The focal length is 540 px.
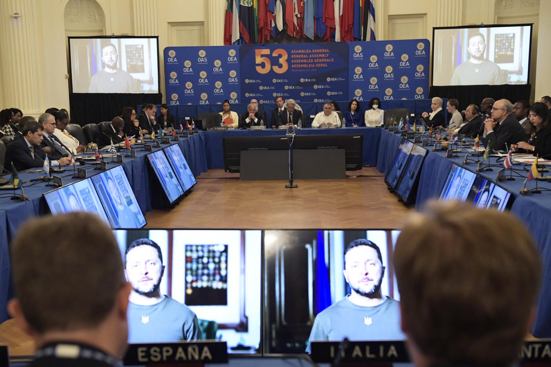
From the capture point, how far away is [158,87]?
12.4 metres

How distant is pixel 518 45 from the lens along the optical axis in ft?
38.8

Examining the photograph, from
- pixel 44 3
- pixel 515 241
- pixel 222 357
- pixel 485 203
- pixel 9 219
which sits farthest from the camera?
pixel 44 3

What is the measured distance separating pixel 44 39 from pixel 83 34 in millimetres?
1425

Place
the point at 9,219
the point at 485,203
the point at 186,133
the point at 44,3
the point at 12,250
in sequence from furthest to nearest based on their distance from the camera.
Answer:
the point at 44,3, the point at 186,133, the point at 485,203, the point at 9,219, the point at 12,250

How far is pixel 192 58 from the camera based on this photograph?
1211 centimetres

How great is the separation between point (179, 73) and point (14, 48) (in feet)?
11.1

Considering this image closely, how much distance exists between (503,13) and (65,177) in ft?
38.6

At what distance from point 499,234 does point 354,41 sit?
472 inches

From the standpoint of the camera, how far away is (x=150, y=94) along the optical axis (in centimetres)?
1234

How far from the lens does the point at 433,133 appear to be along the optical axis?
7551mm

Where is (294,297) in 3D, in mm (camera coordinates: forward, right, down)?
(1522, 54, 323)

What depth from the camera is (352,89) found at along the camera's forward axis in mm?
12055

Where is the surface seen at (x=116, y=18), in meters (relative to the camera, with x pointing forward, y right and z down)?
(12.88, -3.81, -3.94)

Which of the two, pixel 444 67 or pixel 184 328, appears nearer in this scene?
pixel 184 328

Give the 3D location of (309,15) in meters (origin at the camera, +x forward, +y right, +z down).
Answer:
(12.95, 0.82, -4.04)

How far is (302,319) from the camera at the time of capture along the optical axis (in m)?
1.50

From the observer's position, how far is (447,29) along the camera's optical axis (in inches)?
476

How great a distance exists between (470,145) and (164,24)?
9437mm

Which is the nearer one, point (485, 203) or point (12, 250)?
point (12, 250)

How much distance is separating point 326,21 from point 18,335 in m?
11.4

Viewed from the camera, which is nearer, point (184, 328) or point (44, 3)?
point (184, 328)

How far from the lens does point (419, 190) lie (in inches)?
225
